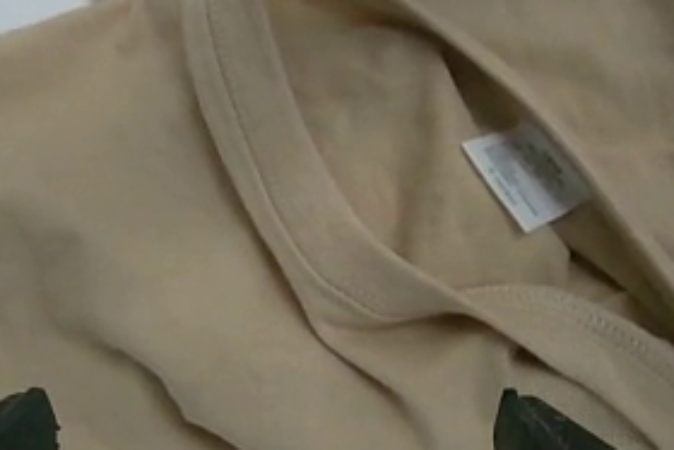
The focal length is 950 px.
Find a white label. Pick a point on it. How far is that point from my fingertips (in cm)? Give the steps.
Where the fingertips would meet: at (271, 417), depth ≈ 14.9 cm
White label: at (523, 174), depth ≈ 26.6 cm
Forward = object depth - fingertip depth = 26.6 - 14.9 = 11.7 cm
Right of the fingertips ≈ 6.6 cm
Down from the fingertips ≈ -5.4 cm
Distance = sqrt(forward^2 + right^2 + down^2) = sqrt(11.7^2 + 6.6^2 + (-5.4)^2) = 14.5 cm
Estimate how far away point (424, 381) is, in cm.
24.7
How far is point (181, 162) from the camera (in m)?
0.263
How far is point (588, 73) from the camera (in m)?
0.282
